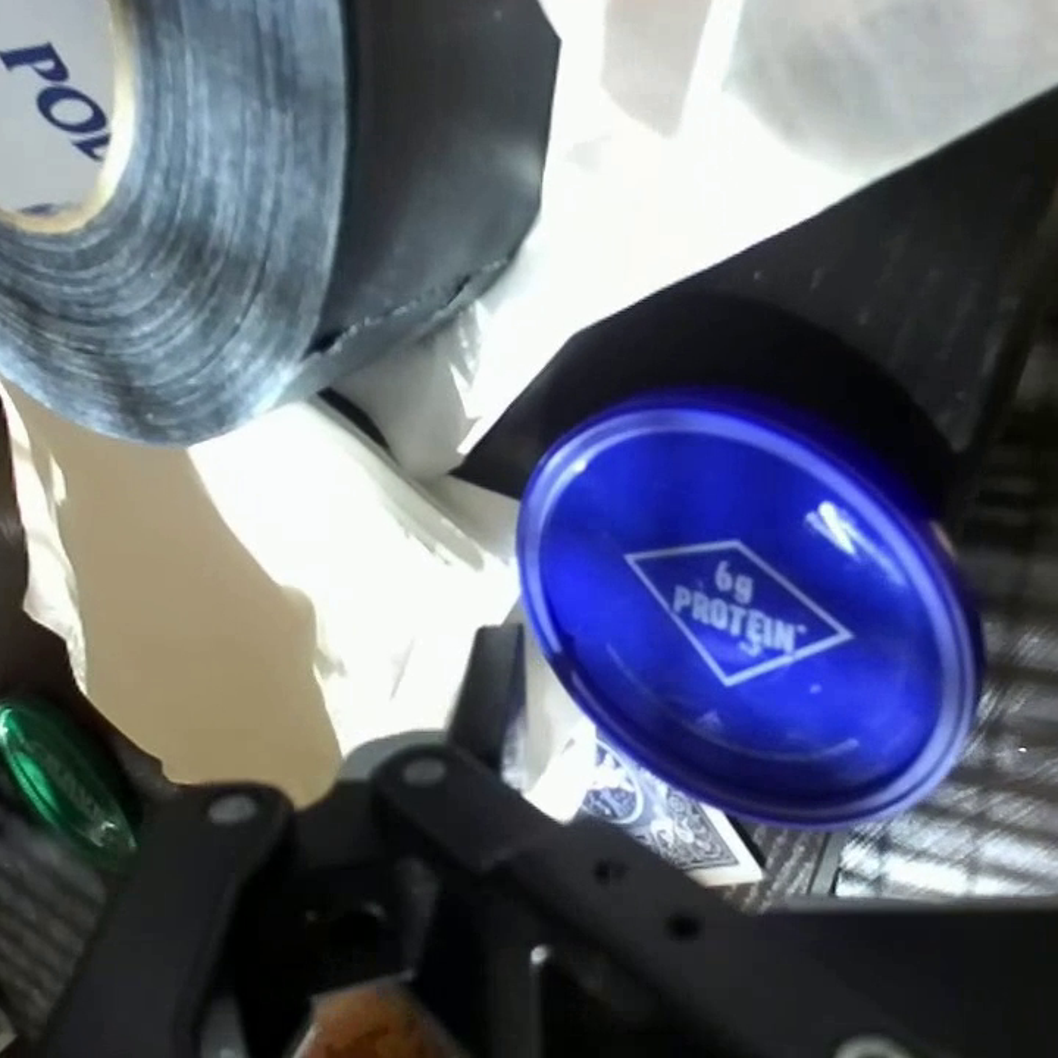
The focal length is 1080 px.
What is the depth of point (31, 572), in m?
0.348
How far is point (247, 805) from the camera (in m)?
0.107
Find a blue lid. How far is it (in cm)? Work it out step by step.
Location: (751, 619)
Endpoints: (550, 453), (951, 765)
Apparent size = √((951 − 550)² + (765 − 453)²) = 508 px
True size ≈ 9.0 cm
Distance = focal length × true size ÷ apparent size = 1080 × 9.0 ÷ 508 = 19.1 cm
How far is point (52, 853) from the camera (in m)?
0.523
